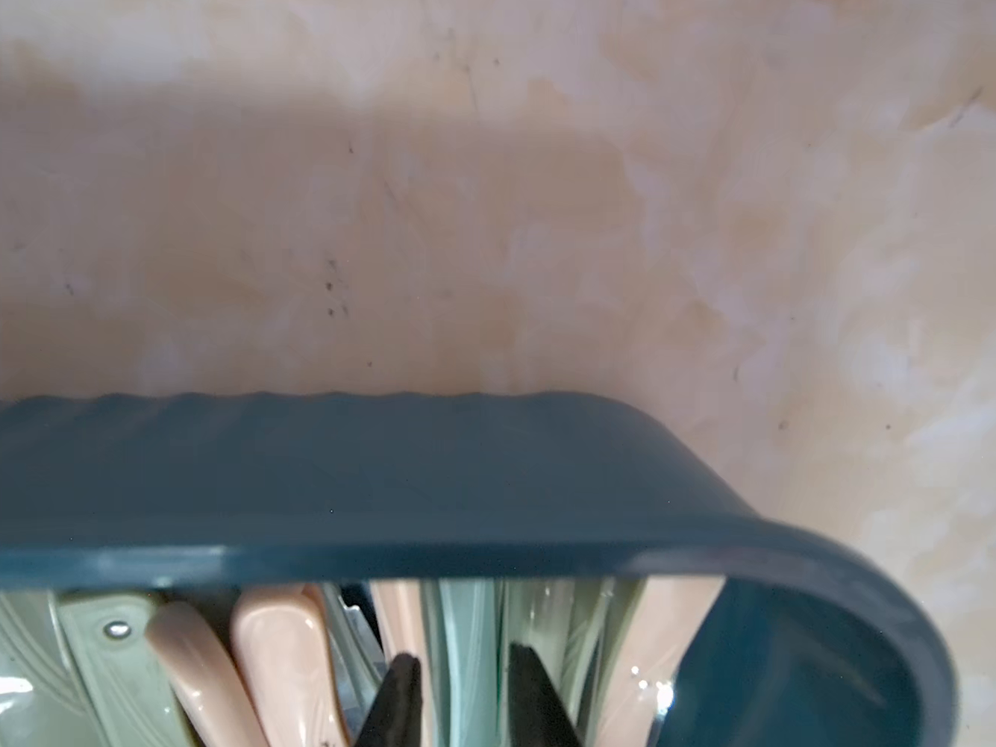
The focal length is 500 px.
How far does the hand have to reach forward to get level with the mint fruit knife located at [464, 723] (cm)? Tell me briefly.

1.4 centimetres ahead.

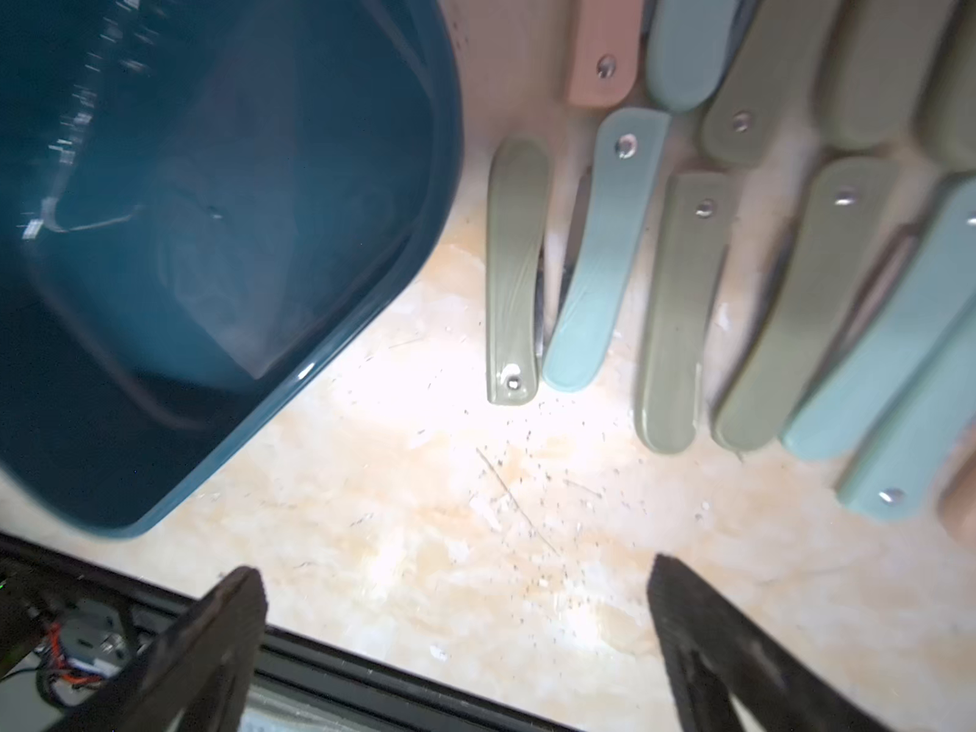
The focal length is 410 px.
How far does the hand have to reach forward to get level with the olive knife (cm)? Tell me briefly.

9.9 centimetres ahead.

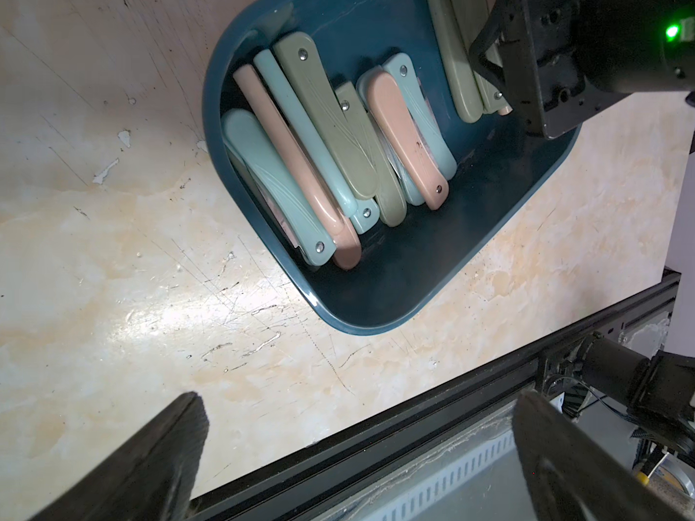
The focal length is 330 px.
How far does the hand have to reach forward to get level with the olive knife located at [466, 21] (cm)? Tell me briefly.

20.0 centimetres ahead.

